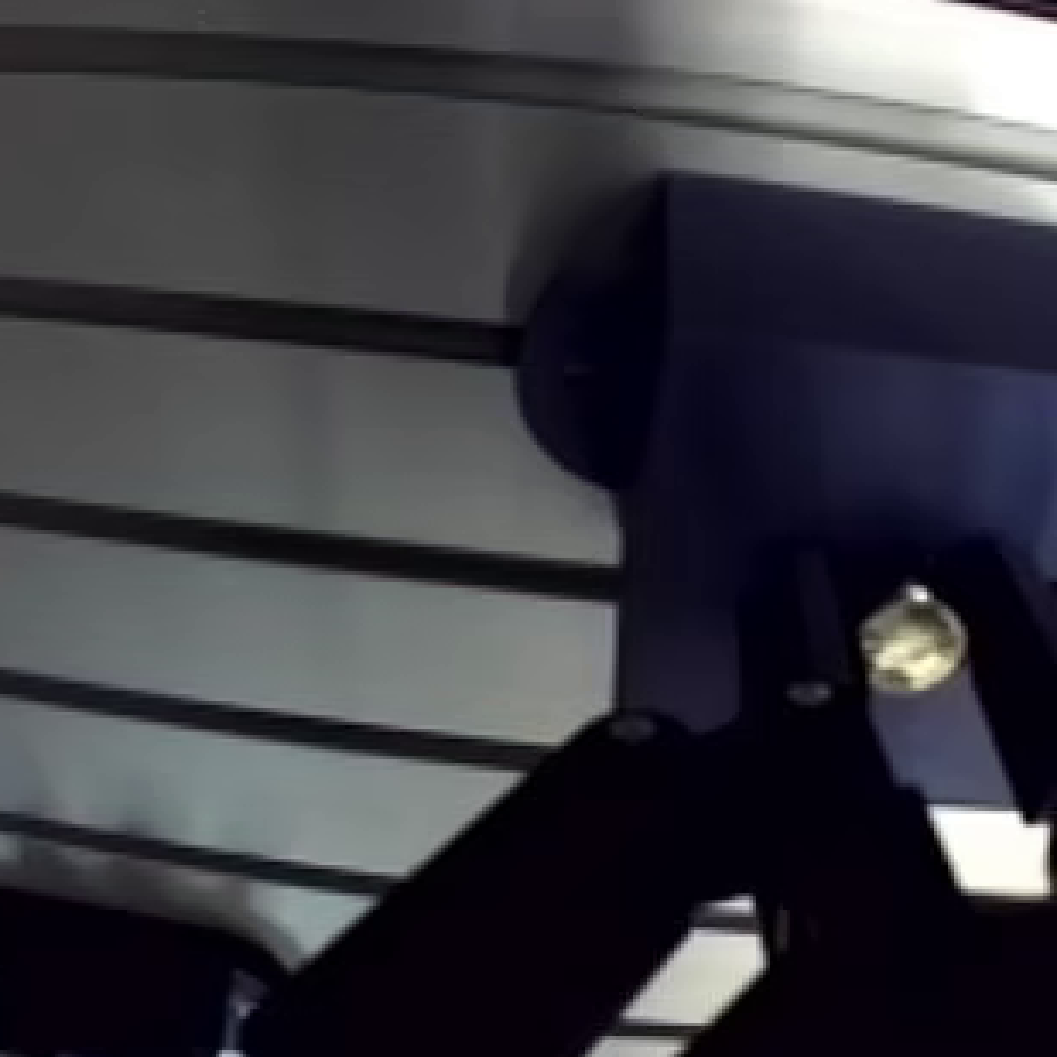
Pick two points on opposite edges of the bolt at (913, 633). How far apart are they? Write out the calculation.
Real size ≈ 1.5 cm
Edges: (913, 586), (913, 692)
Apparent size = 692 - 586 = 106 px
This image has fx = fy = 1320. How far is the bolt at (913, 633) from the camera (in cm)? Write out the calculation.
Depth = focal length * real size / apparent size = 1320 * 1.5 / 106 = 18.7 cm
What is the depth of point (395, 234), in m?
0.228
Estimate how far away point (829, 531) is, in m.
0.176
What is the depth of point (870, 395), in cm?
16.7
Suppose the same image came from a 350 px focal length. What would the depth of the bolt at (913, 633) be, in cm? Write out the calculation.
Depth = focal length * real size / apparent size = 350 * 1.5 / 106 = 5.0 cm
